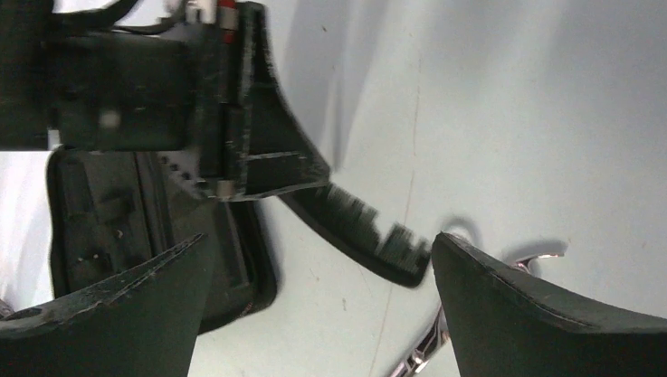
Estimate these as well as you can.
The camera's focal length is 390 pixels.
I need to know if the comb at (361, 227) is closer than 20 inches to the camera. Answer yes or no.
yes
Along the viewing direction, how far away is the case at (109, 223)?
14.2 inches
How far back from the lens is the spot at pixel (384, 110)?
10.4 inches
Compared with the spot at pixel (490, 82), is the spot at pixel (259, 280) farther from the camera? Answer yes or no.
yes
Roughly how far is the case at (109, 223) from the spot at pixel (414, 244) in the actual scene?
11.3 inches
4 inches: is the spot at pixel (509, 37) farther than that from the camera? Answer yes or no.
yes
Need depth of the spot at pixel (414, 244) from the camera.
9.6 inches
